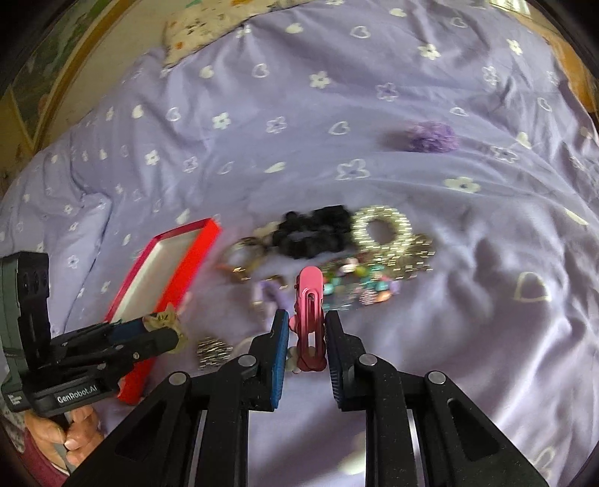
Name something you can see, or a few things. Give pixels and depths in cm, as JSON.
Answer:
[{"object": "pink hair clip", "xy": [309, 318], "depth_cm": 12.1}]

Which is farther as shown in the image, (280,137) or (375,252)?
(280,137)

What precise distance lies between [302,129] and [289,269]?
0.324m

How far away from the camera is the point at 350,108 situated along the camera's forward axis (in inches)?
15.02

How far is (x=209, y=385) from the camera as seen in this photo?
2.63 inches

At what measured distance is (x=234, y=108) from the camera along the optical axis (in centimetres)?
43.9

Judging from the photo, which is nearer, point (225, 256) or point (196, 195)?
point (225, 256)

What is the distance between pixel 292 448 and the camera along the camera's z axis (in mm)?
110

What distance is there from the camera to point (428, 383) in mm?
62

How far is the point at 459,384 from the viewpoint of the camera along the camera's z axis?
0.094 metres

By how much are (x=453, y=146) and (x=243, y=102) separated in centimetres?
44.6

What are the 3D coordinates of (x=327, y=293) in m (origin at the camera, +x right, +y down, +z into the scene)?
(0.020, 0.031, 0.193)

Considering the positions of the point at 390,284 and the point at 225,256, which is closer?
the point at 390,284

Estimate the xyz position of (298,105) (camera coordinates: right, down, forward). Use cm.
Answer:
(-1.1, -32.2, 41.5)

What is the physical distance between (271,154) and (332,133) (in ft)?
0.399

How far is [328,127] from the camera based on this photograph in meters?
0.385

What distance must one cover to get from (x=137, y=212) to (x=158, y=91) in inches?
13.93

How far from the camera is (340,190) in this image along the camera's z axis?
26.8 centimetres
